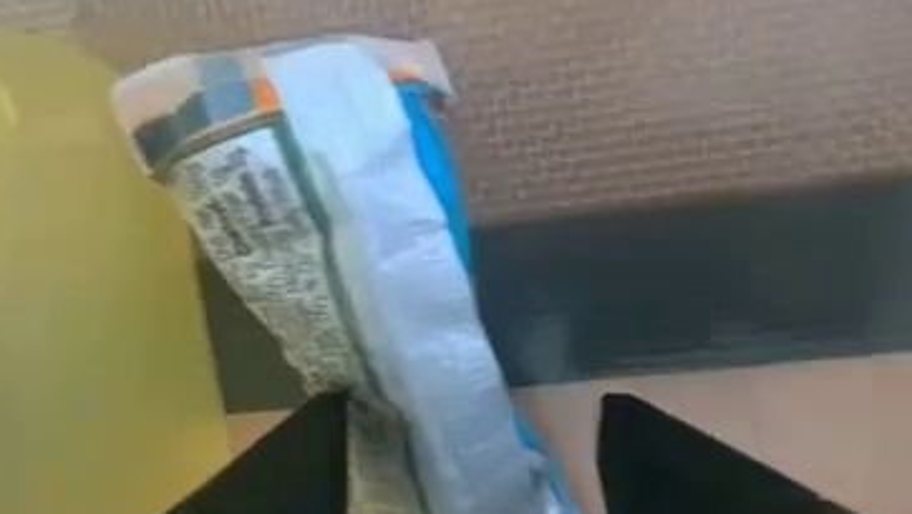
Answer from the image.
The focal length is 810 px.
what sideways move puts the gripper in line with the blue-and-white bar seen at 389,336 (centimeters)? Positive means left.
1
